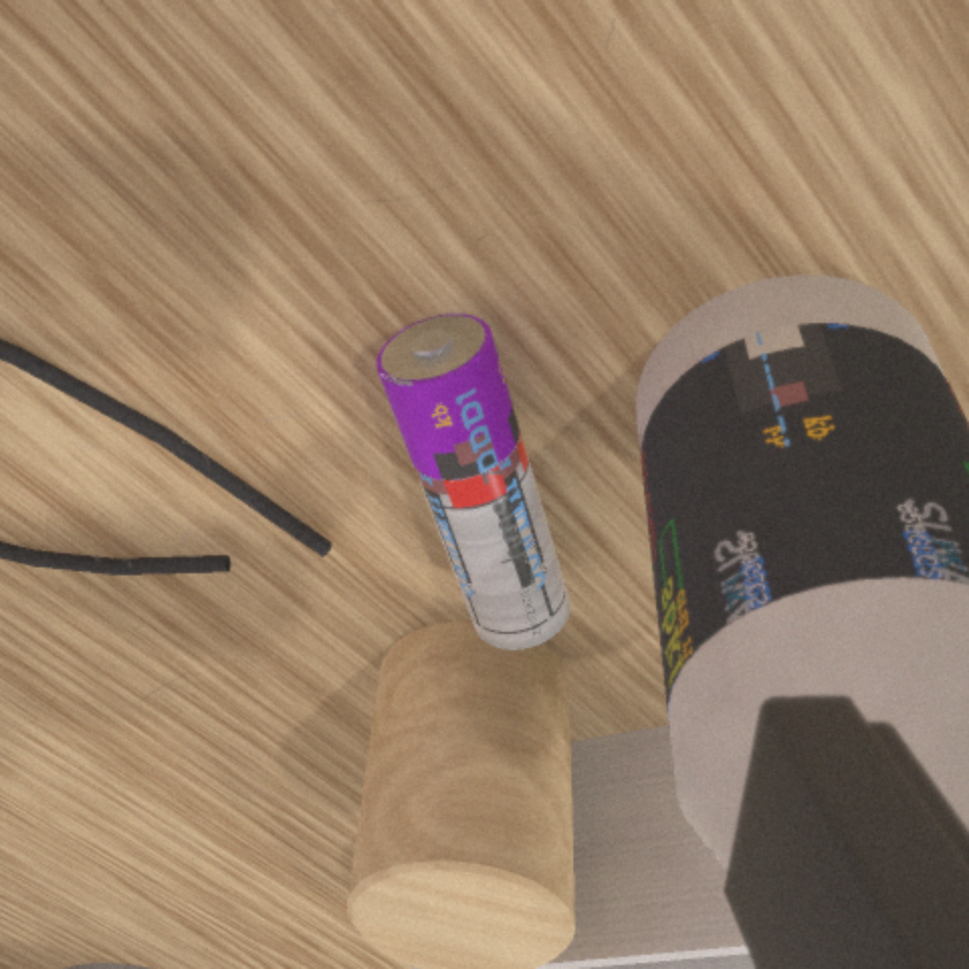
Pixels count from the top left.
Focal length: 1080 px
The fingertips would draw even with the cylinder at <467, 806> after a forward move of 101 mm.
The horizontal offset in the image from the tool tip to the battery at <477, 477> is 34 mm to the right.
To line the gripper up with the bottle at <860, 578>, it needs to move 73 mm to the right.
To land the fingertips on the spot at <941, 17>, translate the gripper 96 mm to the right, 48 mm up and 105 mm forward.
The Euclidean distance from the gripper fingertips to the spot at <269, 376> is 139 mm.
